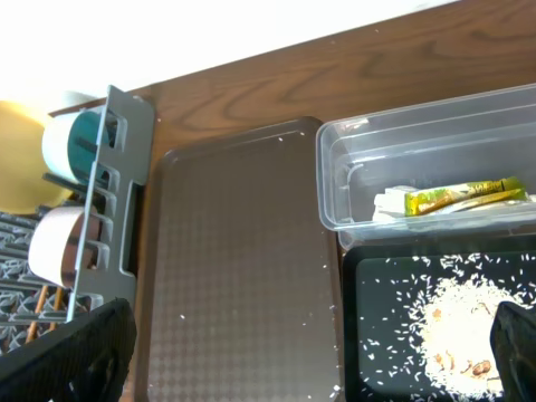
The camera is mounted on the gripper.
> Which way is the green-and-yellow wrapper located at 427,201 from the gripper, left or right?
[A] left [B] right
B
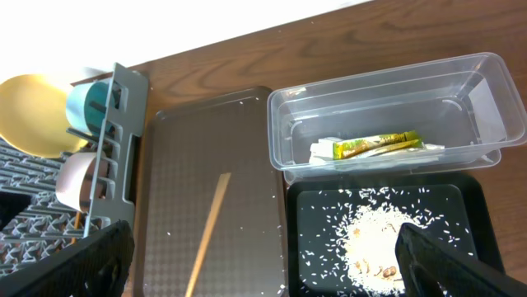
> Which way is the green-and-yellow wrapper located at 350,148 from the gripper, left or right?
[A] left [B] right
B
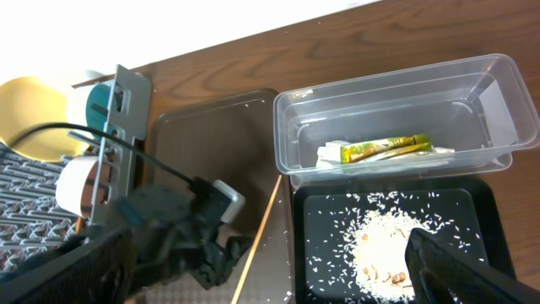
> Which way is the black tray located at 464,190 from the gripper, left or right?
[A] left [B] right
B
